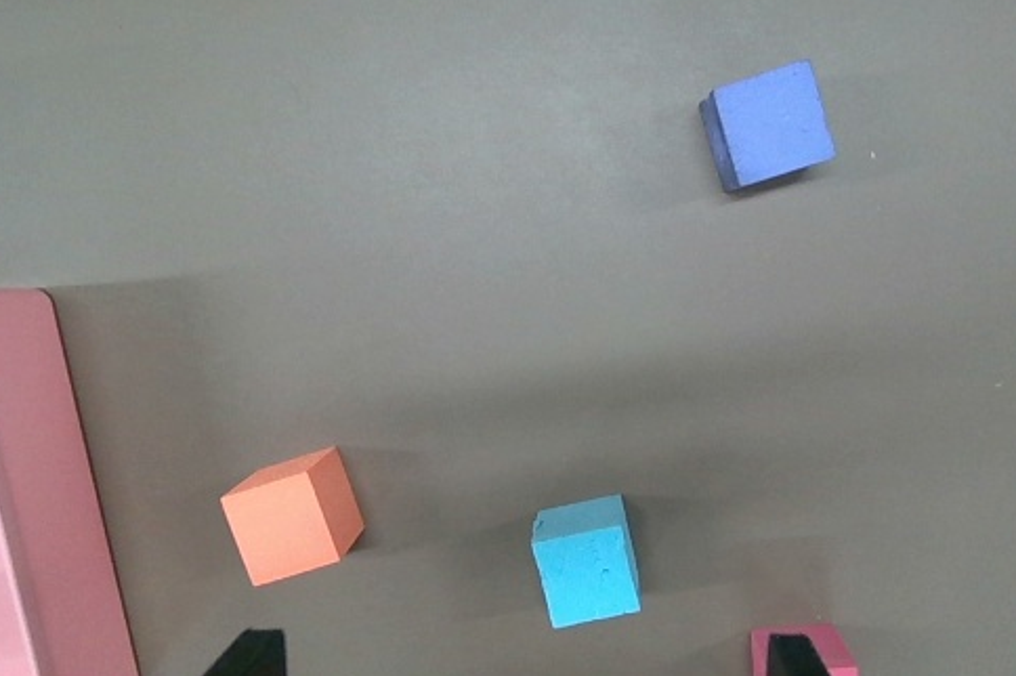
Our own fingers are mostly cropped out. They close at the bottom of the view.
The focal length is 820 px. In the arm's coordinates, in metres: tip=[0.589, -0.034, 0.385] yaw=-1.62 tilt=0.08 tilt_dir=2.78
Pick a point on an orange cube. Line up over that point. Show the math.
Orange cube: at (292, 515)
Spot straight below the gripper: (581, 340)
Gap right in the picture ~ -0.181 m
Gap up in the picture ~ -0.097 m
Picture right, in the arm's axes = (cos(yaw), sin(yaw)) = (cos(-1.62), sin(-1.62)) = (-0.049, -0.999)
Picture up, in the arm's axes = (-sin(yaw), cos(yaw)) = (0.999, -0.049)
Move = gap right * picture right + gap up * picture up = -0.181 * (-0.049, -0.999) + (-0.097) * (0.999, -0.049) = (-0.088, 0.186) m
Target = tip + move = (0.589, -0.034) + (-0.088, 0.186) = (0.501, 0.152) m
Length of the move = sqrt((-0.088)**2 + 0.186**2) = 0.206 m
Already lined up (within 0.02 m)? 0.206 >= 0.02, so no
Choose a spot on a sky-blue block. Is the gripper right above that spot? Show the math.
Sky-blue block: at (582, 540)
Spot straight below the gripper: (581, 340)
Gap right in the picture ~ 0.000 m
Gap up in the picture ~ -0.114 m
Picture right, in the arm's axes = (cos(yaw), sin(yaw)) = (cos(-1.62), sin(-1.62)) = (-0.049, -0.999)
Picture up, in the arm's axes = (-sin(yaw), cos(yaw)) = (0.999, -0.049)
Move = gap right * picture right + gap up * picture up = 0.000 * (-0.049, -0.999) + (-0.114) * (0.999, -0.049) = (-0.114, 0.006) m
Target = tip + move = (0.589, -0.034) + (-0.114, 0.006) = (0.475, -0.028) m
Length of the move = sqrt((-0.114)**2 + 0.006**2) = 0.114 m
Lined up (within 0.02 m)? 0.114 >= 0.02, so no
